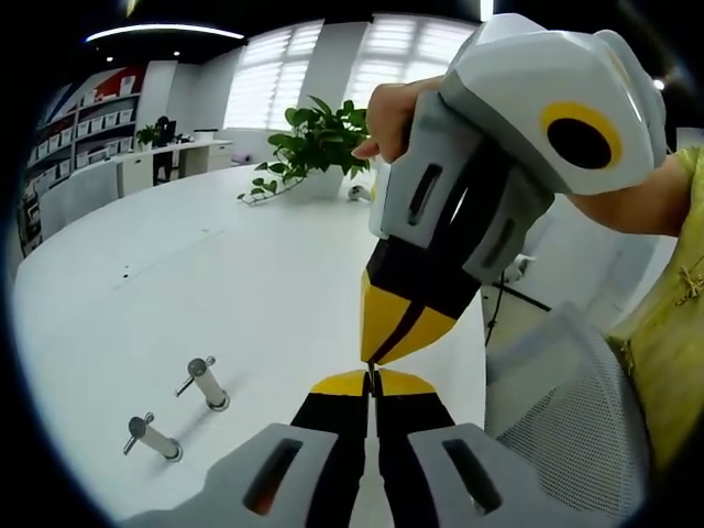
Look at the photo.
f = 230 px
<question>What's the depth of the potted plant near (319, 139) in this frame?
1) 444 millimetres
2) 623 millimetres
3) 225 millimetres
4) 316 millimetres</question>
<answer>2)</answer>
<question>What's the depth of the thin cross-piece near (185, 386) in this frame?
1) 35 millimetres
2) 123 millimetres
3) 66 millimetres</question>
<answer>2)</answer>
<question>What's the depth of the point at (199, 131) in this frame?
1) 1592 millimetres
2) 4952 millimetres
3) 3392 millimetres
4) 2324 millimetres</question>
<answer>4)</answer>
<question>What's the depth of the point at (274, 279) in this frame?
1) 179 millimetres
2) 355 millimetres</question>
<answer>2)</answer>
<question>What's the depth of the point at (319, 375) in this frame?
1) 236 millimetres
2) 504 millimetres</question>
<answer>1)</answer>
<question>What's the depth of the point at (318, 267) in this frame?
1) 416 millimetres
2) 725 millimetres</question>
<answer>1)</answer>
